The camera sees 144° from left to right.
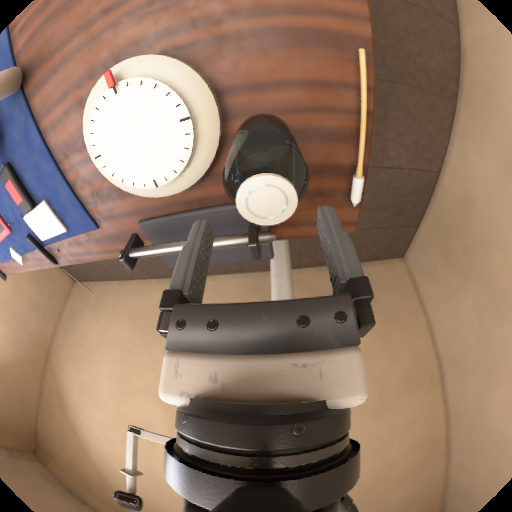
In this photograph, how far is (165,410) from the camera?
107.0 cm

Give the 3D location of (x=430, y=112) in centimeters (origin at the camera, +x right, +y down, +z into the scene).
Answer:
(94.2, -77.4, 61.1)

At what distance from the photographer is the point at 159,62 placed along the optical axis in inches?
4.77

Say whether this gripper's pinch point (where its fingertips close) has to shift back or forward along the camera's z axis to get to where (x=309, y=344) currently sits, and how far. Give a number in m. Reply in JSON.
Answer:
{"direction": "back", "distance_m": 0.070}

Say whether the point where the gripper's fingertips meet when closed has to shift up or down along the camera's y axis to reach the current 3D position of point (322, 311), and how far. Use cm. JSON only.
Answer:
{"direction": "down", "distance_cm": 4.1}

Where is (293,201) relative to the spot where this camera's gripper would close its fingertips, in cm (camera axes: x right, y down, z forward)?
(2.0, -1.3, -0.2)

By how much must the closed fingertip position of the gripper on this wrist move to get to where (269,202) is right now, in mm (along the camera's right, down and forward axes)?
(4, -12, 0)

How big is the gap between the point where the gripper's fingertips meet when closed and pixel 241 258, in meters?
0.24

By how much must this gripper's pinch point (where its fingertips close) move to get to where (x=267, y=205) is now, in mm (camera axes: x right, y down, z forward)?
(3, -11, 2)

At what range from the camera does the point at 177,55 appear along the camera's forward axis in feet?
0.42

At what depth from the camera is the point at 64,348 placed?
143.9 centimetres

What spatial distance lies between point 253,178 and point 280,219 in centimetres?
3.7

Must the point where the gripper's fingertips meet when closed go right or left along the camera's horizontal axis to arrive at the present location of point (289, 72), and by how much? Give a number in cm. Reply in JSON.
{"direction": "right", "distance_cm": 3.0}

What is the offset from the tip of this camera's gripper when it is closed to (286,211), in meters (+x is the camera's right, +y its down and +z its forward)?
(0.016, -0.008, 0.005)

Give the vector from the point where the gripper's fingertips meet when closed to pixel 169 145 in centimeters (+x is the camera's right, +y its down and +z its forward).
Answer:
(-10.0, -10.0, 6.1)

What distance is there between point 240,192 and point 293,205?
0.04 metres

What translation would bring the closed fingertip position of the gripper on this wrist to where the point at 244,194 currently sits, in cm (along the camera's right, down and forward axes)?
(-1.2, -1.6, -0.5)

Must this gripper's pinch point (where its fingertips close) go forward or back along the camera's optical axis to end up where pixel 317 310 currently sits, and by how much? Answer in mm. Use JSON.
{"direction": "back", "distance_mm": 63}

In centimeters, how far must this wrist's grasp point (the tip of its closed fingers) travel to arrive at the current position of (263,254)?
23.2

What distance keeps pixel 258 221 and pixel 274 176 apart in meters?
0.04
